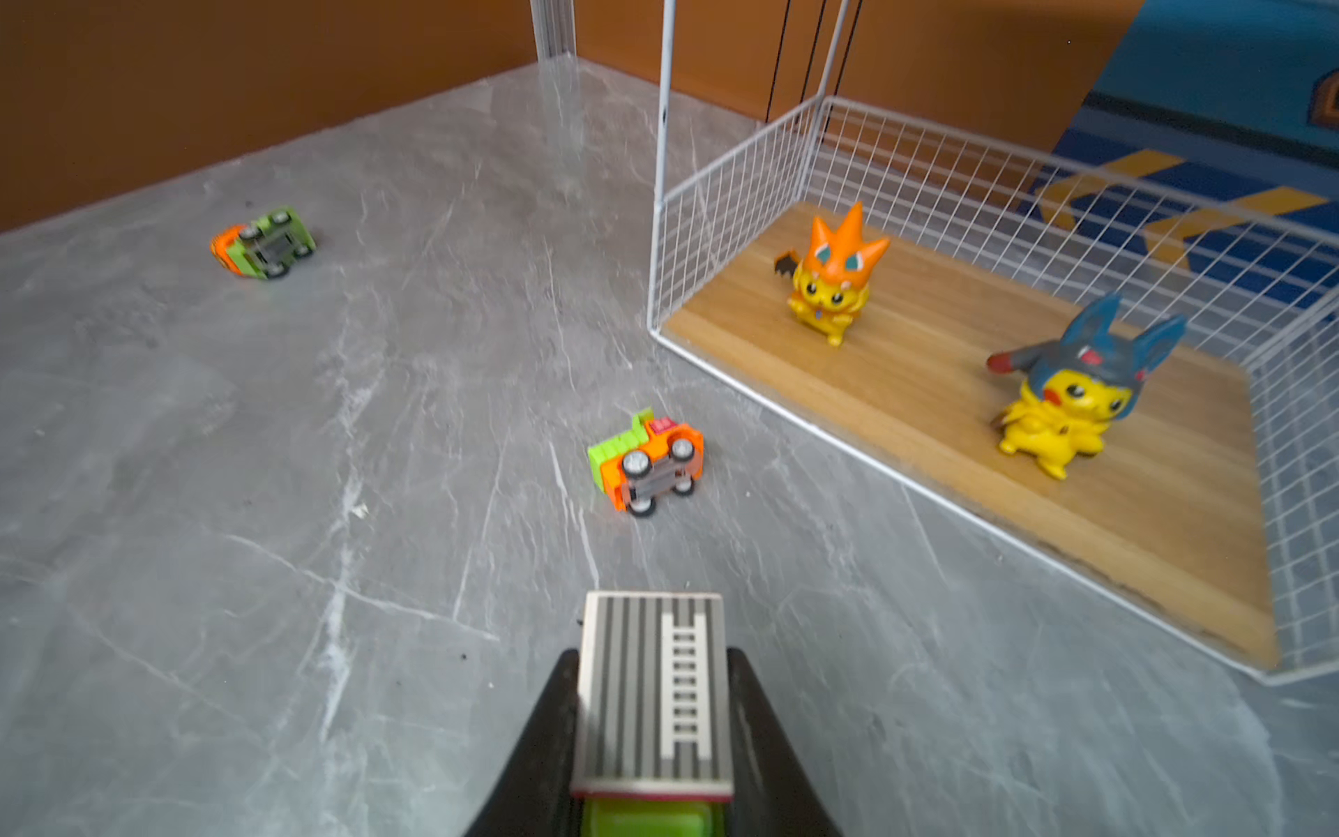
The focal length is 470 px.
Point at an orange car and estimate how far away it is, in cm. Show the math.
Pixel: (644, 463)
Edge pixels: (606, 494), (696, 430)
Size in the image = √((696 − 606)² + (494 − 430)²) = 110 px
Real size ≈ 4.9 cm
Distance from the camera = focal length × real size ÷ size in the image = 470 × 4.9 ÷ 110 = 20.9 cm
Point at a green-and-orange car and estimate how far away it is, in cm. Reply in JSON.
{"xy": [258, 248], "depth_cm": 30.6}
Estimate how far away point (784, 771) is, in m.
0.061
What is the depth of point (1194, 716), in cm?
17.7
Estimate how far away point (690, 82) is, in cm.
59.2
